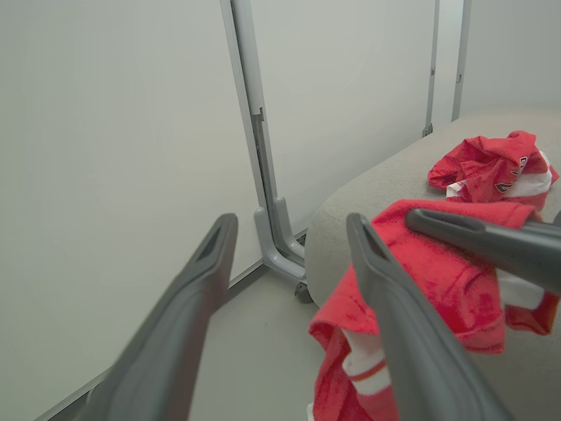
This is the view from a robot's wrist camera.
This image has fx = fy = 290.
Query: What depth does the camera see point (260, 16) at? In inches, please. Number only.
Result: 25.9
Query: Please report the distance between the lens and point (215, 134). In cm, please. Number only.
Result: 66.8
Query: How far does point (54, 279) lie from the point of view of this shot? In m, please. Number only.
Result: 0.529
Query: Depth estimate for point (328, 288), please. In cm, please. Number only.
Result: 56.9
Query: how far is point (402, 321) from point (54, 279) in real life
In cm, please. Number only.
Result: 64.3
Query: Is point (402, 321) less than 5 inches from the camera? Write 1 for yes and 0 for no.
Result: 1
